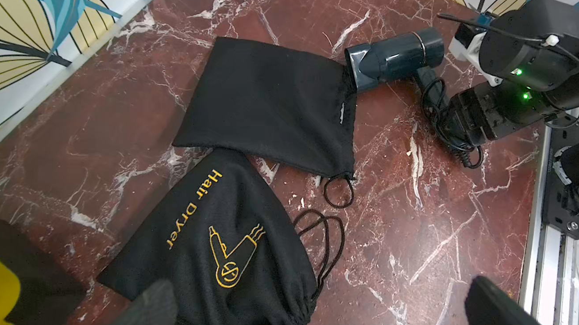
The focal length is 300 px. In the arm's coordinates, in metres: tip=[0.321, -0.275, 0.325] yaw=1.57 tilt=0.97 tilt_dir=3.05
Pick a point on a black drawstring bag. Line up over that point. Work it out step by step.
Black drawstring bag: at (272, 106)
Where the gripper would land: (292, 292)
Error right in the picture ≈ -0.036 m
Error up in the picture ≈ 0.228 m
Picture right, in the arm's axes = (cos(yaw), sin(yaw)) = (cos(1.57), sin(1.57)) = (0.001, 1.000)
Picture up, in the arm's axes = (-sin(yaw), cos(yaw)) = (-1.000, 0.001)
Move = error right * picture right + error up * picture up = -0.036 * (0.001, 1.000) + 0.228 * (-1.000, 0.001) = (-0.228, -0.036) m
Goal = tip + move = (0.321, -0.275) + (-0.228, -0.036) = (0.093, -0.311) m
Distance to move = sqrt((-0.228)^2 + (-0.036)^2) = 0.231 m
Already lined up (within 0.02 m)? 0.231 >= 0.02, so no
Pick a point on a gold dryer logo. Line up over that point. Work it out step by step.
Gold dryer logo: at (234, 261)
Where the gripper would land: (292, 292)
Error right in the picture ≈ -0.063 m
Error up in the picture ≈ 0.028 m
Picture right, in the arm's axes = (cos(yaw), sin(yaw)) = (cos(1.57), sin(1.57)) = (0.001, 1.000)
Picture up, in the arm's axes = (-sin(yaw), cos(yaw)) = (-1.000, 0.001)
Move = error right * picture right + error up * picture up = -0.063 * (0.001, 1.000) + 0.028 * (-1.000, 0.001) = (-0.028, -0.063) m
Goal = tip + move = (0.321, -0.275) + (-0.028, -0.063) = (0.293, -0.338) m
Distance to move = sqrt((-0.028)^2 + (-0.063)^2) = 0.069 m
Already lined up (within 0.02 m)? 0.069 >= 0.02, so no
